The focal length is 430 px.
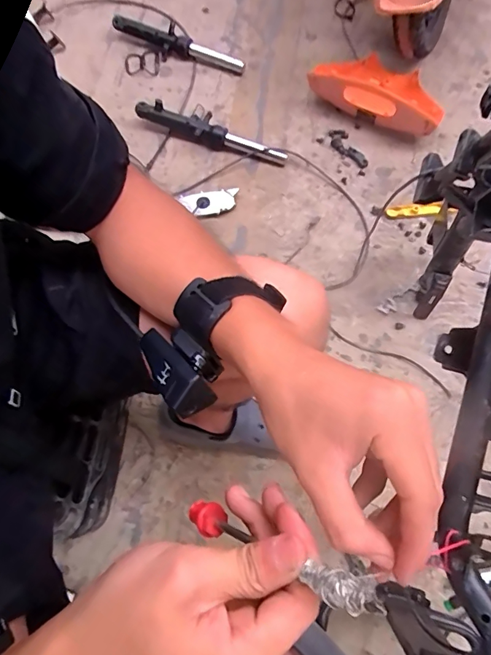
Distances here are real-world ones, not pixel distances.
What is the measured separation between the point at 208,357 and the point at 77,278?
0.17 metres

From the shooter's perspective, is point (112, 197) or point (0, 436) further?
point (0, 436)

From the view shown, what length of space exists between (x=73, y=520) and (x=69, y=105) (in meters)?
0.53

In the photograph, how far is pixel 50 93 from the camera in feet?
0.97

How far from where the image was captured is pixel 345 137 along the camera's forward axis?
37.94 inches

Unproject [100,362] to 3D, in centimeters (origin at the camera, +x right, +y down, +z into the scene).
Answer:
(-13.7, 3.3, 40.9)

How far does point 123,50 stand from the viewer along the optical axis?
42.40 inches

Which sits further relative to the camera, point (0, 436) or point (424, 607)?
point (424, 607)

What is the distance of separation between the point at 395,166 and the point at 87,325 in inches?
32.17

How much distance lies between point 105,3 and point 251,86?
48.4cm

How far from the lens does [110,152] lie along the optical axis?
329 millimetres

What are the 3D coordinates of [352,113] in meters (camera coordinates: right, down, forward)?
(0.241, -0.480, 0.971)

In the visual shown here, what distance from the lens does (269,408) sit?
0.24 meters

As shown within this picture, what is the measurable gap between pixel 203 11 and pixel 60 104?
3.446ft

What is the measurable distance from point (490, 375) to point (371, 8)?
3.844ft

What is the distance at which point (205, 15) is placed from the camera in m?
1.11

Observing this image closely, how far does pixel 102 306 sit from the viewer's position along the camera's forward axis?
1.237 ft

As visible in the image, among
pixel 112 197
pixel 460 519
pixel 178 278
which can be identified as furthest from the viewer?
pixel 112 197

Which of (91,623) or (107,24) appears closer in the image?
(91,623)

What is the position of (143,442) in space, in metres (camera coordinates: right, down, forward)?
(-0.176, 0.198, 0.743)

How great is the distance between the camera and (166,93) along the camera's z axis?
40.48 inches

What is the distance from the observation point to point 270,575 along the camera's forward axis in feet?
0.65

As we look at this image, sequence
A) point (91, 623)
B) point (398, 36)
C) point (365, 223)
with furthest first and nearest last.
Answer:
point (398, 36)
point (365, 223)
point (91, 623)
